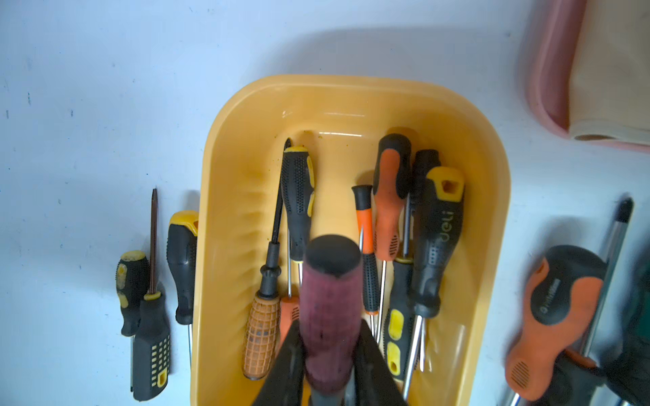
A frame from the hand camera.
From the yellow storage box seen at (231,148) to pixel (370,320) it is 6.2 inches.
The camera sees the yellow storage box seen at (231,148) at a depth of 5.7 inches.
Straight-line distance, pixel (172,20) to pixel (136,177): 5.5 inches.
